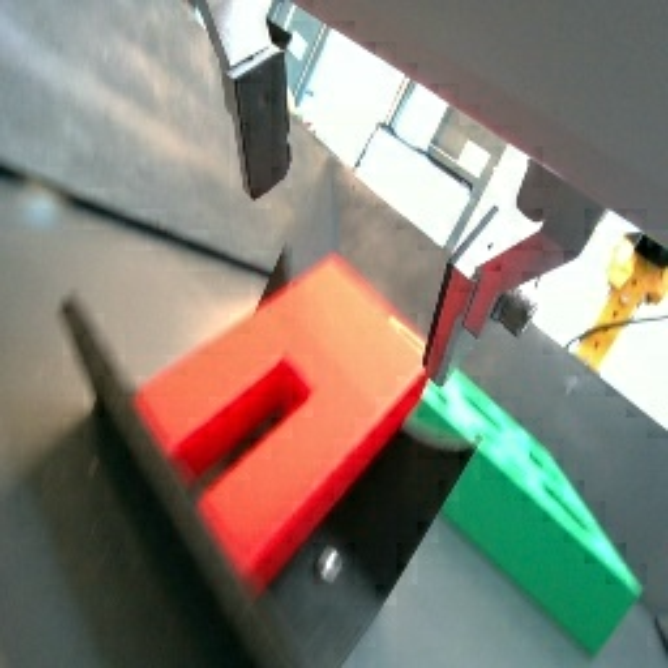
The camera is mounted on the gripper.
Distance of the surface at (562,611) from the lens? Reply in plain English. Approximately 290 mm.
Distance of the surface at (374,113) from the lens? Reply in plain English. Approximately 3256 mm.
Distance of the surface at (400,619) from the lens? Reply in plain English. Approximately 189 mm.
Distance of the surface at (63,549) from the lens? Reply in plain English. Approximately 118 mm.
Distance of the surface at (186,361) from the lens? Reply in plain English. Approximately 151 mm.
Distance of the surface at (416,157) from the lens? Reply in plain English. Approximately 2565 mm.
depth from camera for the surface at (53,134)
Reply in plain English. Roughly 281 mm.
